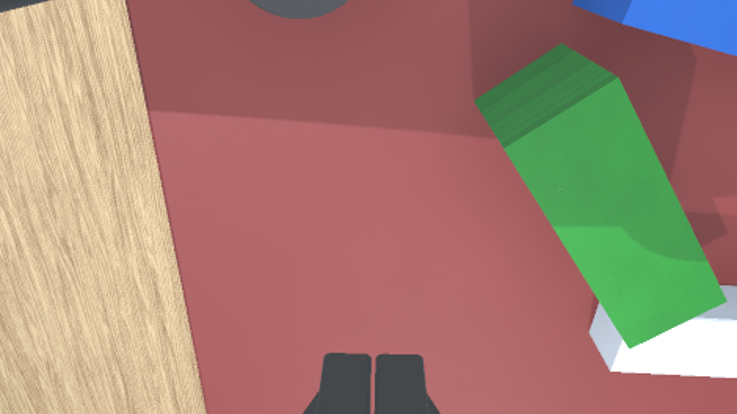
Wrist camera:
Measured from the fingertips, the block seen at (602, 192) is 0.12 m away.
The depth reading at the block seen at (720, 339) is 0.25 m.
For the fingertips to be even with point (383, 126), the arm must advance 0.15 m.
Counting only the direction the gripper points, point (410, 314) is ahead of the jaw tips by 0.15 m.
